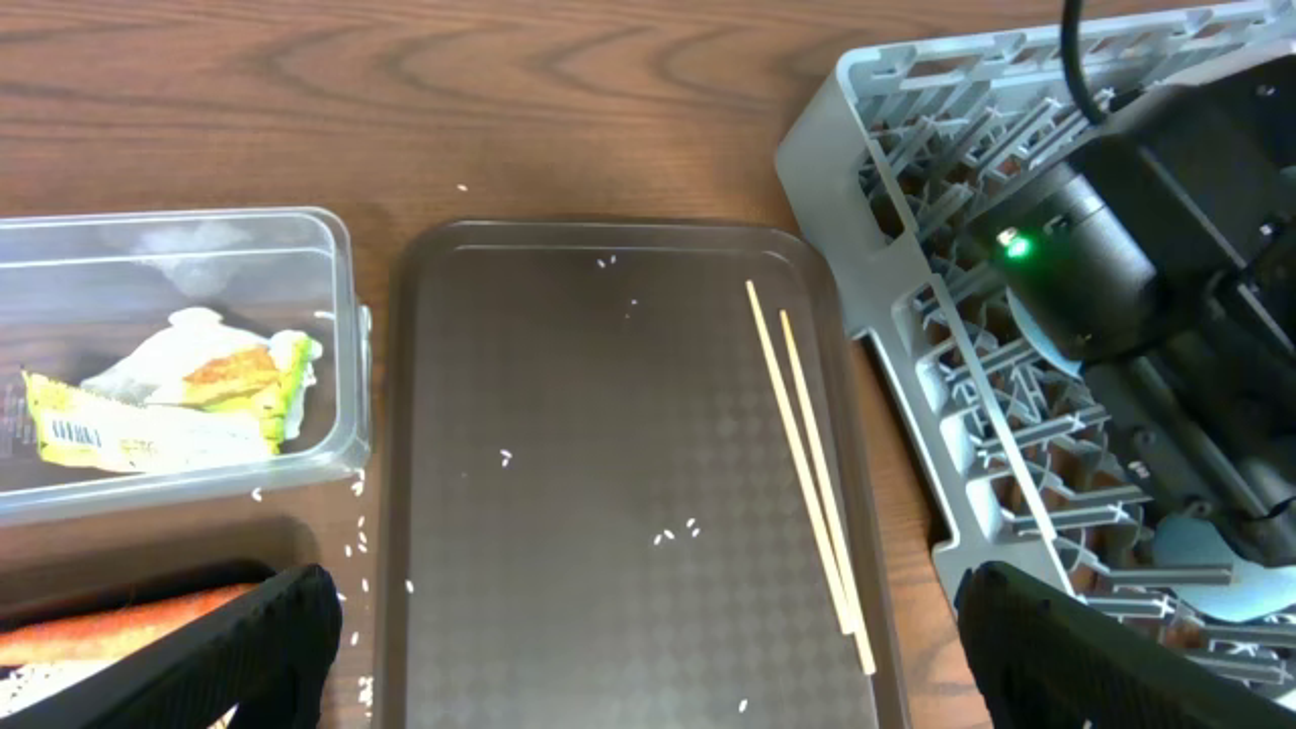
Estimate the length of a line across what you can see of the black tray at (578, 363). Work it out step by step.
Real size ≈ 30.0 cm
Edges: (389, 475), (865, 475)
Apparent size = 865 − 389 = 476 px
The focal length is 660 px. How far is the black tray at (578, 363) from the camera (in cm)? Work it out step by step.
Distance from the camera = focal length × real size ÷ apparent size = 660 × 30.0 ÷ 476 = 41.6 cm
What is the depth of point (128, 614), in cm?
32.4
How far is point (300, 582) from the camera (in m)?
0.086
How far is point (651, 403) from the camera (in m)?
0.429
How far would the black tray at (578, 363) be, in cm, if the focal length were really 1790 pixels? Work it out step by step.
Distance from the camera = focal length × real size ÷ apparent size = 1790 × 30.0 ÷ 476 = 112.8 cm
